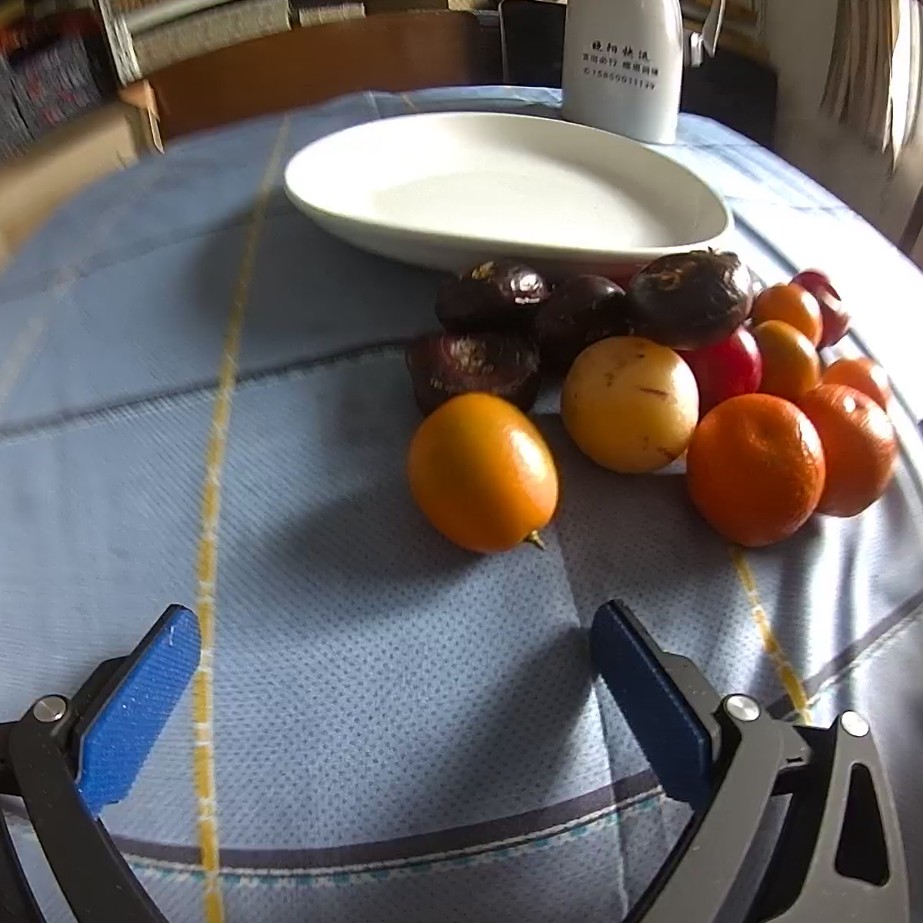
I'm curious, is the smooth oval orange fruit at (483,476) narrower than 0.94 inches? no
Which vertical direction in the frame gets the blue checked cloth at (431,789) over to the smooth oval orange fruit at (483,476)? up
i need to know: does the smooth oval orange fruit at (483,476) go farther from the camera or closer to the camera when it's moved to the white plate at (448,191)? farther
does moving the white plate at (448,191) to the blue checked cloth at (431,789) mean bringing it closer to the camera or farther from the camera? closer
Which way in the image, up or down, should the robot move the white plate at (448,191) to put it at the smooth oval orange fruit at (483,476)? down
